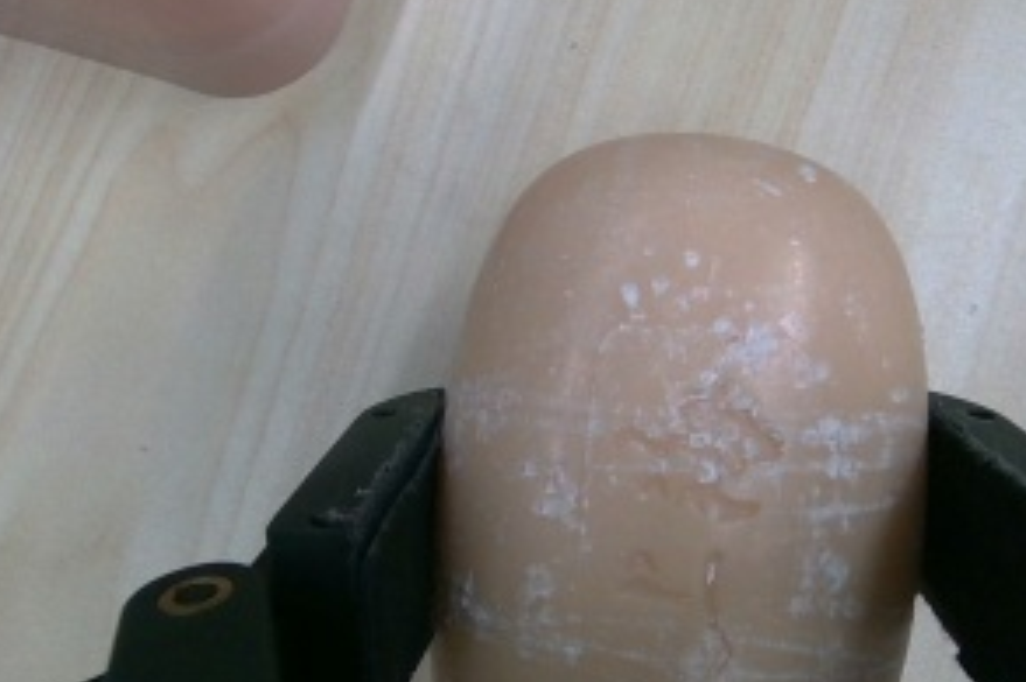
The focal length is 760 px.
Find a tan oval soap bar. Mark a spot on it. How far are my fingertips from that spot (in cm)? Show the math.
Where the fingertips would meet: at (670, 446), depth ≈ 11.4 cm
Tan oval soap bar: at (684, 491), depth ≈ 7.4 cm
Ahead = object depth - fingertip depth = 7.4 - 11.4 = -4.0 cm
Right of the fingertips ≈ -0.2 cm
Down from the fingertips ≈ 0.2 cm
Total distance = sqrt(ahead^2 + right^2 + down^2) = sqrt((-4.0)^2 + (-0.2)^2 + 0.2^2) = 4.0 cm
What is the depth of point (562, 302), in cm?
7.8
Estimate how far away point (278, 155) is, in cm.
13.6
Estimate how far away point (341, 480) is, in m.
0.075
